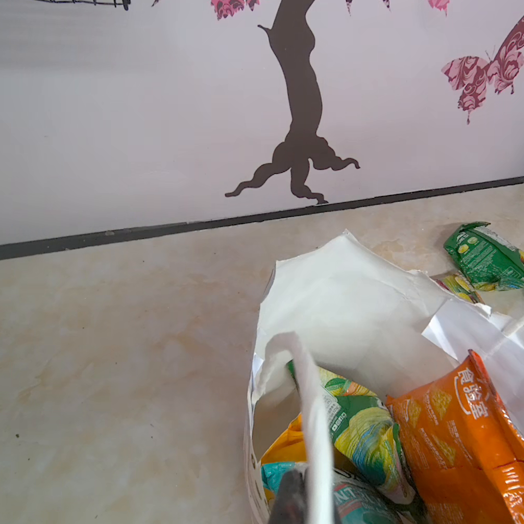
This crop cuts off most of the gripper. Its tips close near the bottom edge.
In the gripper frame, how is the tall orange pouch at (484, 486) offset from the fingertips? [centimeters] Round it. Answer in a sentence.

Using the gripper's own axes, the move from the fingertips to the tall orange pouch at (484, 486) is 11 centimeters to the right, 10 centimeters down and 7 centimeters forward.

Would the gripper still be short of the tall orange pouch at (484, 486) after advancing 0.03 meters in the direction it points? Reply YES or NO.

YES

